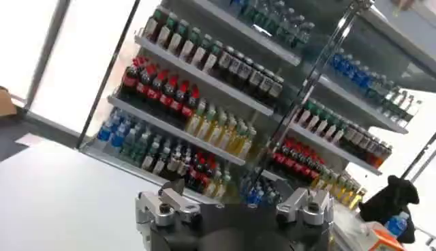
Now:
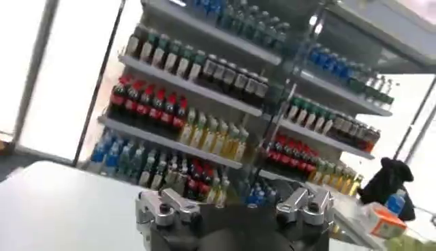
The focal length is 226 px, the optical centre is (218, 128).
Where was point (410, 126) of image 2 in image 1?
[426, 146]
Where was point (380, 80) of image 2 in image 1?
[401, 95]
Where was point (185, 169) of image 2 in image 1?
[188, 159]
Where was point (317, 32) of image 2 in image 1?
[343, 37]
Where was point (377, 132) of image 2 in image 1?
[389, 148]
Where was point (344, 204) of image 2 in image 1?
[342, 217]
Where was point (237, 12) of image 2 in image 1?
[262, 5]
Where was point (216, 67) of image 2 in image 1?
[233, 60]
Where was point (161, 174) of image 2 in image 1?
[164, 160]
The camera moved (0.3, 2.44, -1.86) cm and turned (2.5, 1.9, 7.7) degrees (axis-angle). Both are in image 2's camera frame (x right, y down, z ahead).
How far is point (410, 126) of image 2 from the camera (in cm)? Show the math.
Same point in image 1: (426, 146)
Lens distortion: small
Without the rotation = (426, 146) rotated by (-2.5, -1.9, -7.7) degrees = (414, 128)
Shift in x = 414 − 410 = 4 px, too small to triangulate
Depth by eye ≈ 156.4 cm
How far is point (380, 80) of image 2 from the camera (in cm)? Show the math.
Same point in image 1: (401, 95)
Lens distortion: small
Without the rotation = (401, 95) rotated by (-2.5, -1.9, -7.7) degrees = (382, 83)
Shift in y = 83 − 80 = 3 px, too small to triangulate
Depth by eye ≈ 161.9 cm
